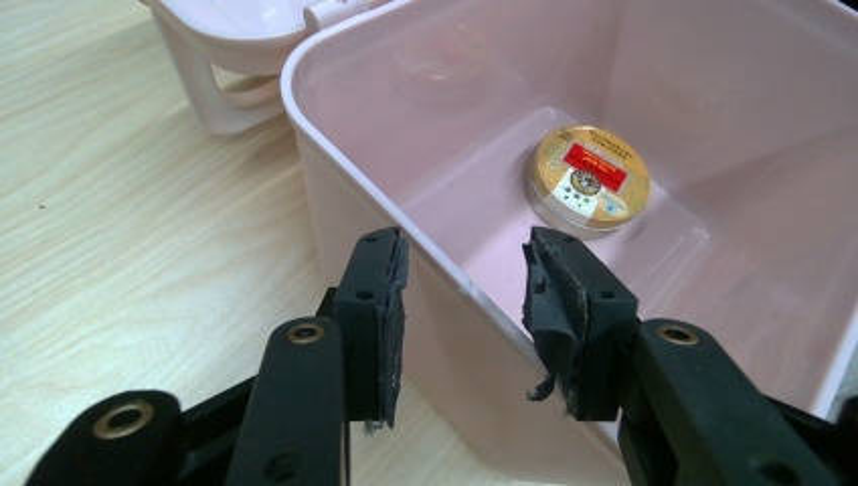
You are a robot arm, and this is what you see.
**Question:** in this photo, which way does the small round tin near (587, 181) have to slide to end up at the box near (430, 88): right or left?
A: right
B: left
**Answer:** B

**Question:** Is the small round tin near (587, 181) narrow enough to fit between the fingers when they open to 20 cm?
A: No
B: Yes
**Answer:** B

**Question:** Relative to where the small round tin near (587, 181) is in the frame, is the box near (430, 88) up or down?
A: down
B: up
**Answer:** B

